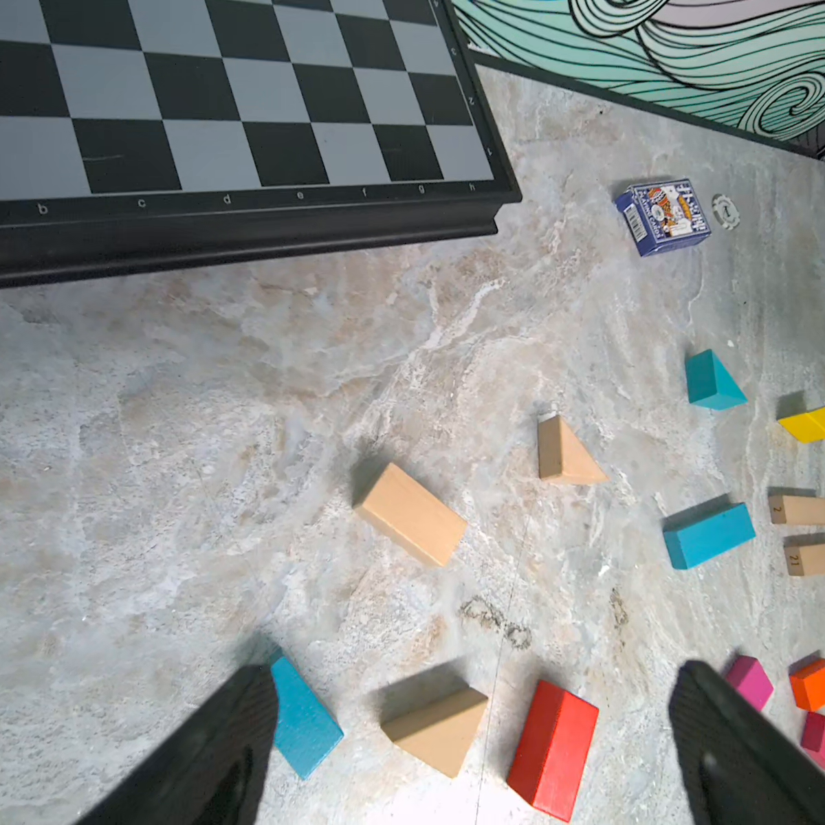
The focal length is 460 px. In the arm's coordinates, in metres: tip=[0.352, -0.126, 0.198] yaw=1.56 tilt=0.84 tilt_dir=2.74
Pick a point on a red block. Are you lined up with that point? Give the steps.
Red block: at (544, 775)
Spot straight below the gripper: (338, 608)
Gap right in the picture: about 0.118 m
Gap up in the picture: about -0.086 m
Picture right, in the arm's axes = (cos(yaw), sin(yaw)) = (cos(1.56), sin(1.56)) = (0.011, 1.000)
Picture up, in the arm's axes = (-sin(yaw), cos(yaw)) = (-1.000, 0.011)
Move = gap right * picture right + gap up * picture up = 0.118 * (0.011, 1.000) + (-0.086) * (-1.000, 0.011) = (0.087, 0.117) m
Goal = tip + move = (0.352, -0.126) + (0.087, 0.117) = (0.439, -0.009) m
Distance to move = sqrt(0.087^2 + 0.117^2) = 0.146 m
Lined up (within 0.02 m)? 0.146 >= 0.02, so no
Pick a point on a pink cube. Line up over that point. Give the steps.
Pink cube: at (746, 674)
Spot straight below the gripper: (338, 608)
Gap right in the picture: about 0.311 m
Gap up in the picture: about -0.054 m
Picture right, in the arm's axes = (cos(yaw), sin(yaw)) = (cos(1.56), sin(1.56)) = (0.011, 1.000)
Picture up, in the arm's axes = (-sin(yaw), cos(yaw)) = (-1.000, 0.011)
Move = gap right * picture right + gap up * picture up = 0.311 * (0.011, 1.000) + (-0.054) * (-1.000, 0.011) = (0.057, 0.310) m
Goal = tip + move = (0.352, -0.126) + (0.057, 0.310) = (0.409, 0.184) m
Distance to move = sqrt(0.057^2 + 0.310^2) = 0.315 m
Already lined up (within 0.02 m)? 0.315 >= 0.02, so no
